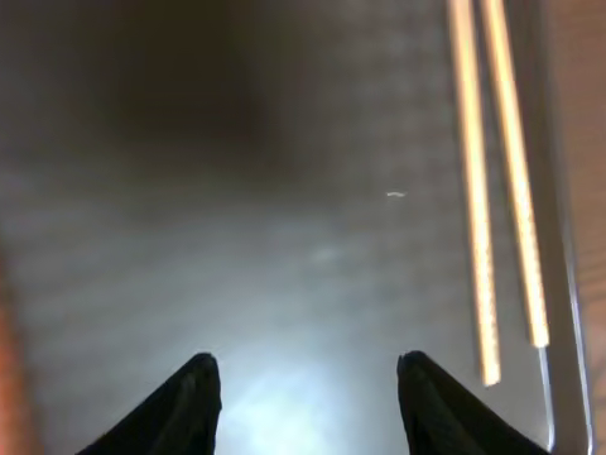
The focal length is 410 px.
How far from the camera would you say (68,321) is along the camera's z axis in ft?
0.548

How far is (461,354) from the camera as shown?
0.208 m

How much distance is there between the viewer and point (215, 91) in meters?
0.171

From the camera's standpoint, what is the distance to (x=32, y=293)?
6.42 inches

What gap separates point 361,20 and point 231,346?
0.156m

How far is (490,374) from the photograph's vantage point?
21.1 cm

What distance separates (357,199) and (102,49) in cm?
12.1

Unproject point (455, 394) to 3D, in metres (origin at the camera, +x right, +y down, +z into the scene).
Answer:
(0.026, 0.029, 0.071)

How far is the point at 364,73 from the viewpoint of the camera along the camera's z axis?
7.23 inches

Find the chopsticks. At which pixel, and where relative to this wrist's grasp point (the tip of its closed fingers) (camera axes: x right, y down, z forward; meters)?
(477, 190), offset (0.085, -0.052, 0.105)

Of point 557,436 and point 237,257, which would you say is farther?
point 557,436

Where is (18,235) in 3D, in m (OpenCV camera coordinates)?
(-0.111, 0.003, 0.160)

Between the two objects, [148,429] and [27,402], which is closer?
[148,429]

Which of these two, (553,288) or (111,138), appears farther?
(553,288)

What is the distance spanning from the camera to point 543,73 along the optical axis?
0.203 metres

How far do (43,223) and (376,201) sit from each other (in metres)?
0.140

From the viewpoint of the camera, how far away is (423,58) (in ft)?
0.619

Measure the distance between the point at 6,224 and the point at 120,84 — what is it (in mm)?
70
